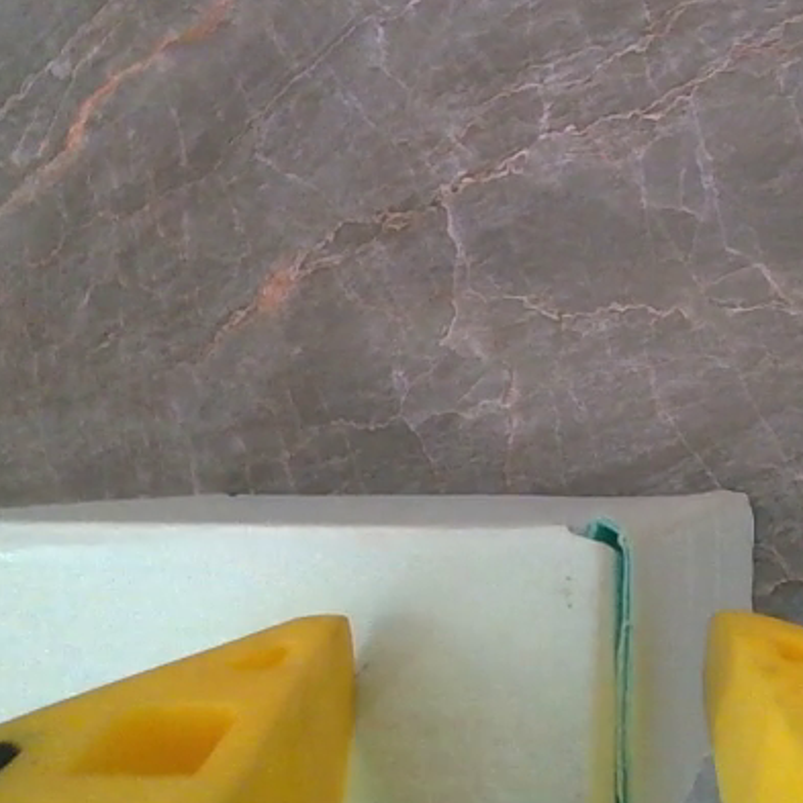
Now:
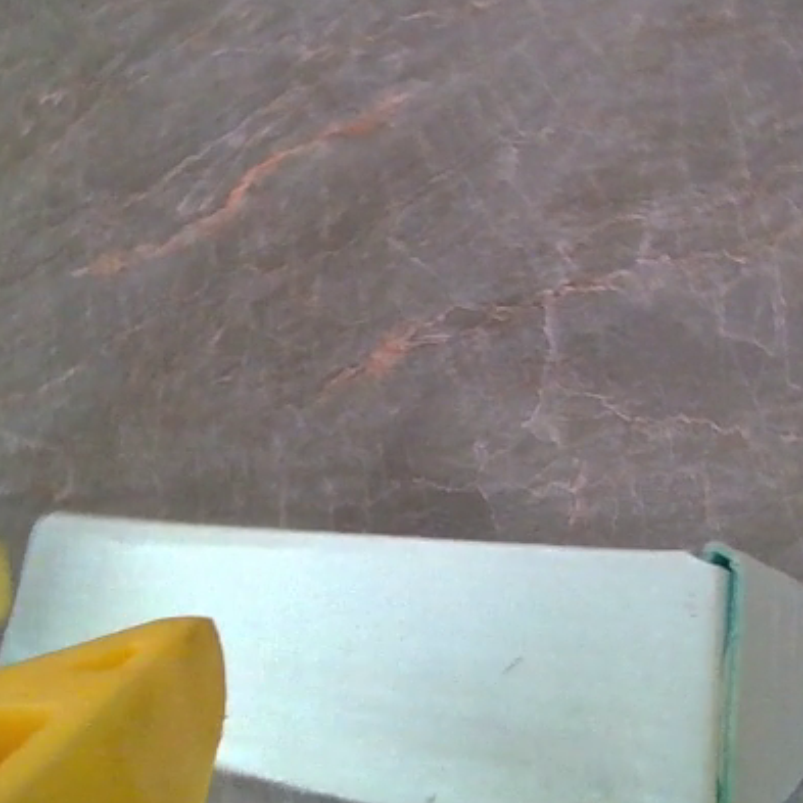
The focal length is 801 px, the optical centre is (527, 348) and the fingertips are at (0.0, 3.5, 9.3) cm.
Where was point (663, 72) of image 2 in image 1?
out of view
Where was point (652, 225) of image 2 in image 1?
[550, 93]
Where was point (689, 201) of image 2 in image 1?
[588, 57]
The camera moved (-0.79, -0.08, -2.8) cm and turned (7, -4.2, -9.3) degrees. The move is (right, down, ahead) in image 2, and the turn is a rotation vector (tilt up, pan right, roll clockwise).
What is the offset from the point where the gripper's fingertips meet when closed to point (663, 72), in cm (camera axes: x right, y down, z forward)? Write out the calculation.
Match in image 1: out of view, so can't triangulate
Depth ≈ 26.2 cm
Right of the camera = (x - centre x) · depth / focal length = (663 - 527) · 26.2 / 801 = 4.4 cm
Down from the camera = (y - centre y) · depth / focal length = (72 - 348) · 26.2 / 801 = -9.0 cm
Offset = (right, down, depth) - fingertips = (4.4, -9.0, 26.2) - (0.0, 3.5, 9.3) = (4.4, -12.5, 16.9) cm
Between the fingers? no
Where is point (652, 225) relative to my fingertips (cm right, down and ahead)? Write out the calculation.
Match in image 1: (550, 93)
Lens distortion: small
With the camera's turn undone = (550, 93) rotated by (-7, 4.2, 9.3) degrees = (639, 207)
Shift in y = 207 - 225 = -18 px
Pixels from centre = 207 - 348 = -141 px
Depth = (focal length · move down - pixels from centre · move ahead) / shift = (801 · (-0.08) - (-141) · (-2.8)) / (-18) = (-64.08 - 394.8) / (-18) = -458.88 / (-18) = 25.5 cm
Right of the camera = (x - centre x) · depth / focal length = (652 - 527) · 25.5 / 801 = 4.0 cm
Down from the camera = (y - centre y) · depth / focal length = (225 - 348) · 25.5 / 801 = -3.9 cm
Offset = (right, down, depth) - fingertips = (4.0, -3.9, 25.5) - (0.0, 3.5, 9.3) = (4.0, -7.4, 16.2) cm
Between the fingers? no
